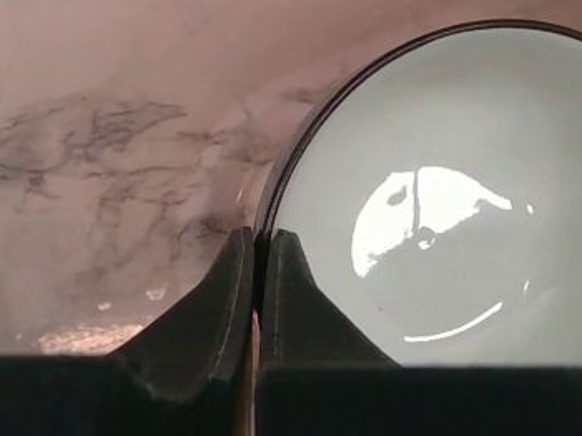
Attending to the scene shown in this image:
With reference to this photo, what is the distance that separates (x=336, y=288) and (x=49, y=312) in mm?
141

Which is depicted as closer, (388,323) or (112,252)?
(388,323)

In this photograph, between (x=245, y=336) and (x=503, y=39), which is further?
(x=503, y=39)

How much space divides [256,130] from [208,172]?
0.083 feet

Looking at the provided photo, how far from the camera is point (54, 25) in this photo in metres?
0.270

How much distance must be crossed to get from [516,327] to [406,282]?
32 millimetres

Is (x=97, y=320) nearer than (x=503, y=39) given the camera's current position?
No

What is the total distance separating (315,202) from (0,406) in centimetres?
12.9

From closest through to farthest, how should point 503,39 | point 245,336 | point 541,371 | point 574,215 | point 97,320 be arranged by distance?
point 541,371 → point 245,336 → point 503,39 → point 574,215 → point 97,320

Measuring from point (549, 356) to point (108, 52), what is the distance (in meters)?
0.201

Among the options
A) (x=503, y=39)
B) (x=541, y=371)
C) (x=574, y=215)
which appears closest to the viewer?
(x=541, y=371)

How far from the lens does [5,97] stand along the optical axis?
269mm

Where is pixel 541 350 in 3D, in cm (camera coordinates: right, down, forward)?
(6.6, 3.5, 17.3)

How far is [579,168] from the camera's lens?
166 millimetres

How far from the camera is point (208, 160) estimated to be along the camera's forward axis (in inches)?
10.22

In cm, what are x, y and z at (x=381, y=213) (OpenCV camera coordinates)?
(2.4, -0.1, 17.1)

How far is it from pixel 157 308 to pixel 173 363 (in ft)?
0.603

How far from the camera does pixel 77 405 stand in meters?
0.035

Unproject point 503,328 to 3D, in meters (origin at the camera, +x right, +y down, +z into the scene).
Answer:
(0.057, 0.029, 0.177)

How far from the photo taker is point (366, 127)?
15.7 centimetres

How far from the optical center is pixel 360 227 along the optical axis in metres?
0.170

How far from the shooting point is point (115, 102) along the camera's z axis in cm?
26.5

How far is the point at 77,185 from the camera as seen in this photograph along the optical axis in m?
0.263
